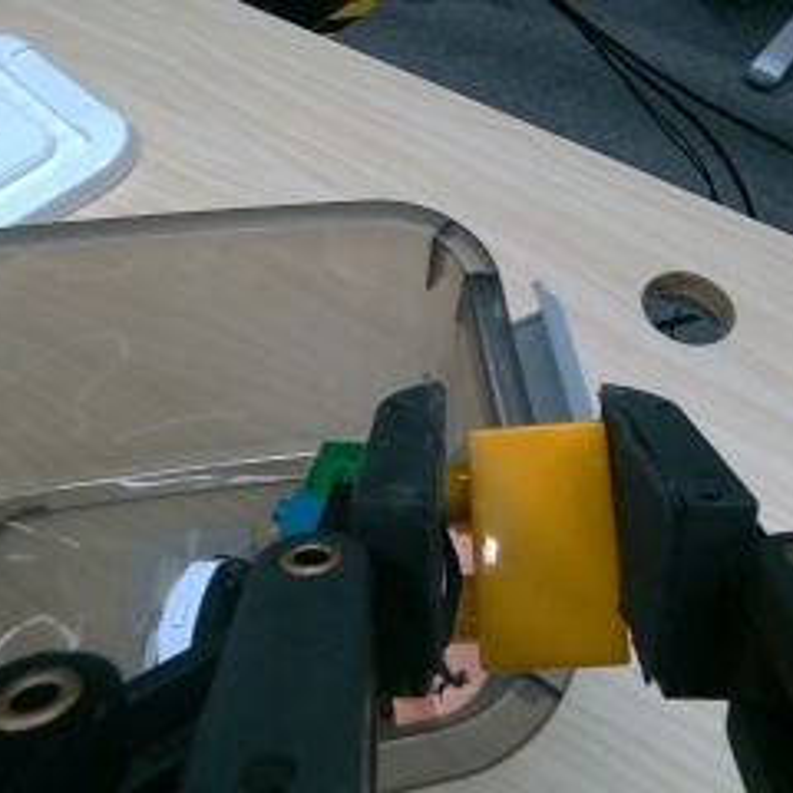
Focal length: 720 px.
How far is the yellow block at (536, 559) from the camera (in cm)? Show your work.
Physical size: about 3.0 cm
Endpoints: (527, 428), (544, 665)
Apparent size = sqrt((544 - 527)^2 + (665 - 428)^2) = 238 px
Distance from the camera = focal length * physical size / apparent size = 720 * 3.0 / 238 = 9.1 cm
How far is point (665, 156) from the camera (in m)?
1.424
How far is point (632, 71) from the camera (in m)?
1.566
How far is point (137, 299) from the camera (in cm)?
23.5
